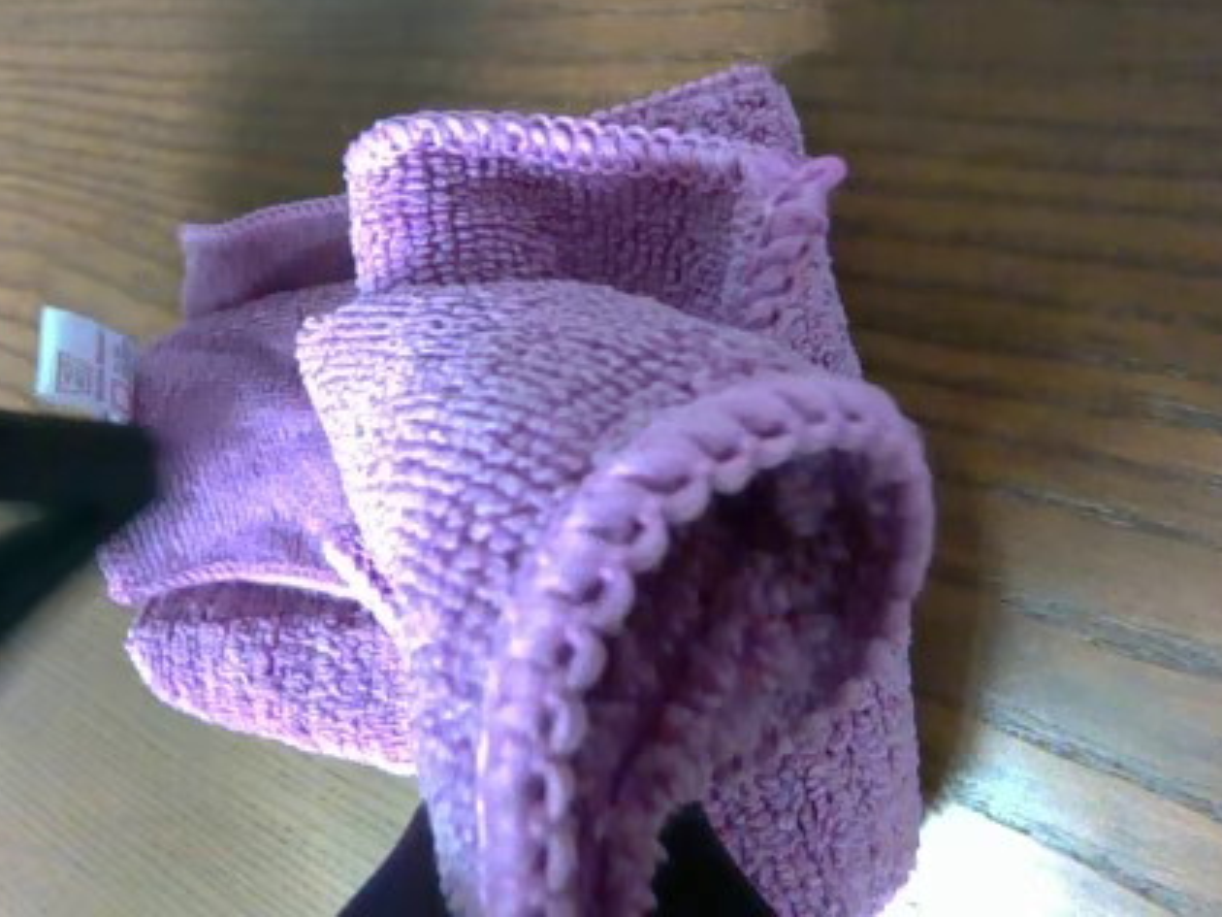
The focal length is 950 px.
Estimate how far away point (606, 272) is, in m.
0.128
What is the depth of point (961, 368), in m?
0.141
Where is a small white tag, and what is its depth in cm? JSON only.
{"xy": [88, 353], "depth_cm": 20.8}
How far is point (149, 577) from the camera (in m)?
0.197
